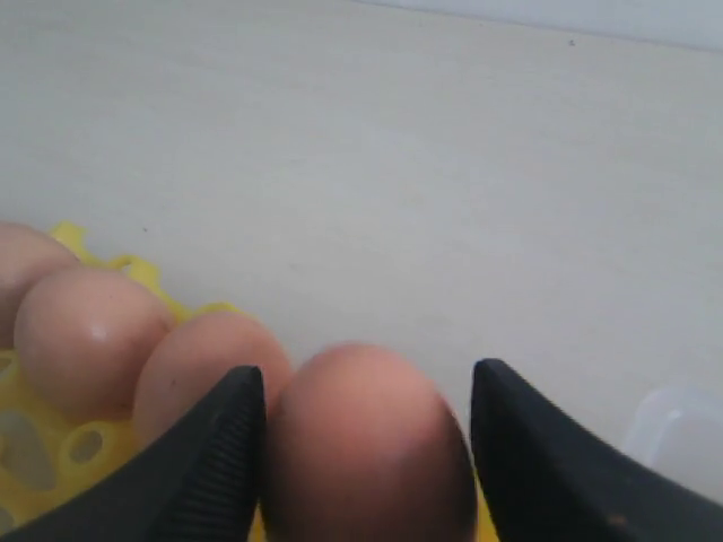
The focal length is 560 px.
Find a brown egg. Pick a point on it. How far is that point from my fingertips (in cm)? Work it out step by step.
Where the fingertips would meet: pixel (366, 405), depth ≈ 12.0 cm
Brown egg: pixel (367, 457), depth ≈ 9.6 cm
Forward = object depth - fingertip depth = 9.6 - 12.0 = -2.4 cm
Right of the fingertips ≈ 0.0 cm
Down from the fingertips ≈ 0.2 cm
Total distance = sqrt(forward^2 + right^2 + down^2) = sqrt((-2.4)^2 + 0.0^2 + 0.2^2) = 2.4 cm
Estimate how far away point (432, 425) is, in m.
0.10
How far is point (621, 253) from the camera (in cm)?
22.0
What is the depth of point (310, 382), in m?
0.11
